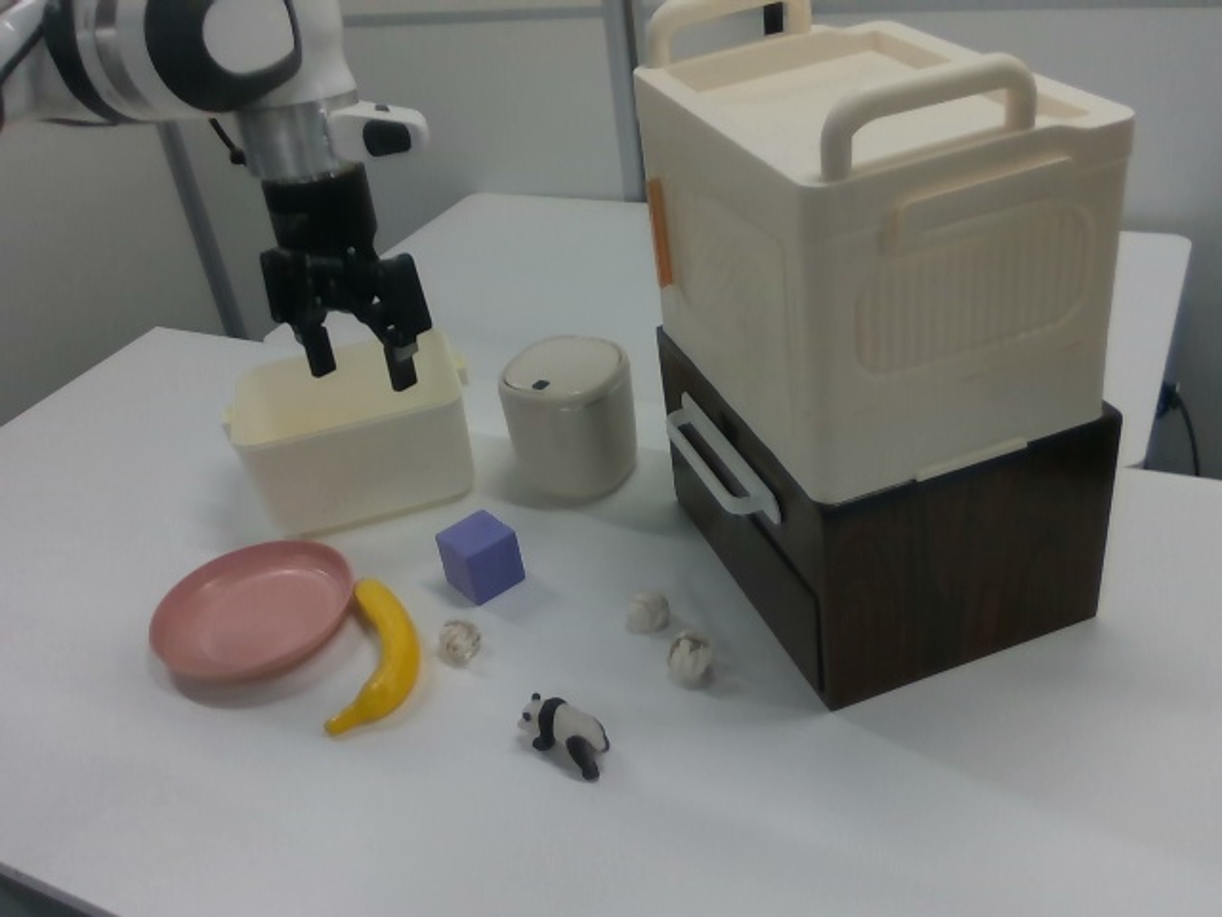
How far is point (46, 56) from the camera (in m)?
0.729
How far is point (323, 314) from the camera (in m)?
0.925
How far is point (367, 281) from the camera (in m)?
0.854
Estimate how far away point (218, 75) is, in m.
0.706
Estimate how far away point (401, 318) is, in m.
0.843
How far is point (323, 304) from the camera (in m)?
0.890
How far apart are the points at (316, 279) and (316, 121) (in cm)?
12.6
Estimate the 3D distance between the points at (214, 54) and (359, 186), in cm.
15.8
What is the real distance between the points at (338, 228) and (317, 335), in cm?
12.4
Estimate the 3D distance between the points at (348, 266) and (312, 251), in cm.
2.9
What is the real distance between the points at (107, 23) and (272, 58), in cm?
9.6
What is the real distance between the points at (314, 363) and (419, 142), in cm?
20.9
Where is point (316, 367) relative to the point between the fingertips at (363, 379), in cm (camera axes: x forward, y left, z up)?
1.4, 4.1, 1.0
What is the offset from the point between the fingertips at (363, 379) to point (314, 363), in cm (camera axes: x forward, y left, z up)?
1.2, 4.2, 1.3
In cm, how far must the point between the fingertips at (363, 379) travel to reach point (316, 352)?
4.8
